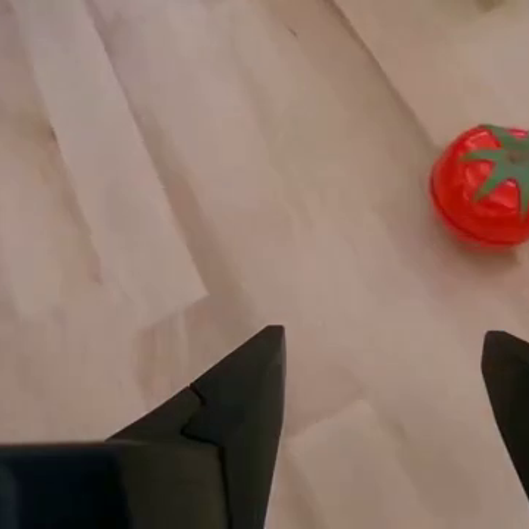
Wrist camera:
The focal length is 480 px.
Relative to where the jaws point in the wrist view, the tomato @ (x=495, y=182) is 2 centimeters up.
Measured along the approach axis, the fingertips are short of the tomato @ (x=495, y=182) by 9 centimeters.
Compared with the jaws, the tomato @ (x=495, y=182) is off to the right.
